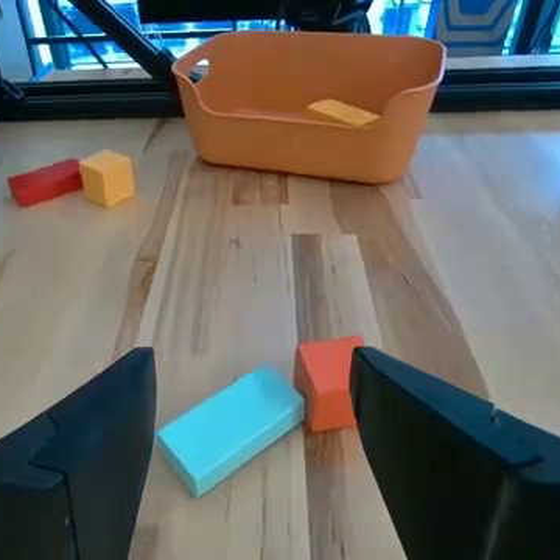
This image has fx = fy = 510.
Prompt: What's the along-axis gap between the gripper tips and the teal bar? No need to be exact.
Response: About 8 cm

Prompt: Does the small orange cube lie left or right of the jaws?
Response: Right

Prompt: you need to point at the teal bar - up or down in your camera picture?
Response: Down

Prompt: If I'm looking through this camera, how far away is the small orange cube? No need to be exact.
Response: About 21 cm

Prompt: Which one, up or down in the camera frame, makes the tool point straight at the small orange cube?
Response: Down

